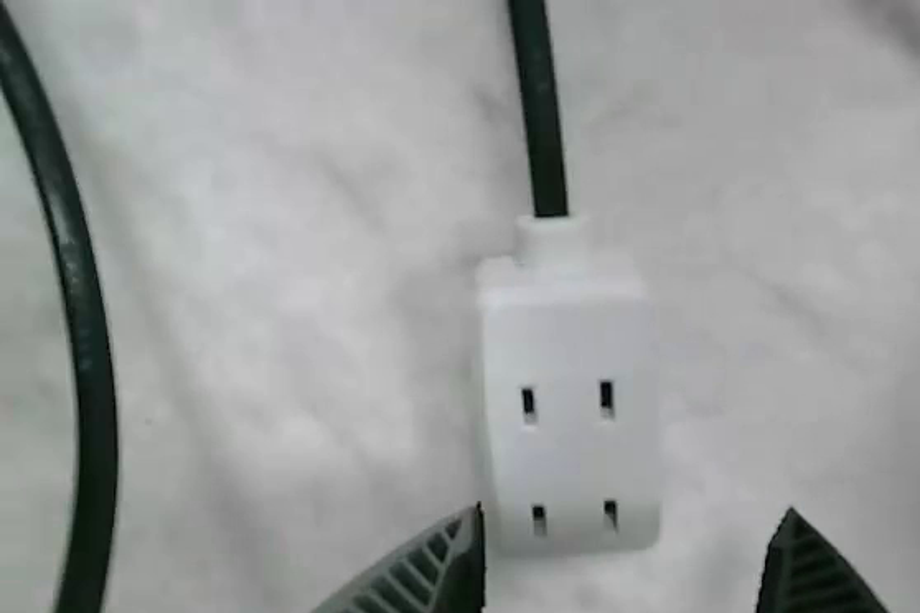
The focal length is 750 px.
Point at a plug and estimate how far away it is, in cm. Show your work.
Pixel: (566, 363)
Opposite edges: (561, 218), (573, 552)
Span in pixels = sqrt((573 - 561)^2 + (552 - 218)^2) = 334 px
Actual span: about 5.1 cm
Depth = focal length * actual span / span in pixels = 750 * 5.1 / 334 = 11.5 cm
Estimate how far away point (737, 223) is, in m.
0.116
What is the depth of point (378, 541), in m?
0.144
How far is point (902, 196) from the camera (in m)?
0.115
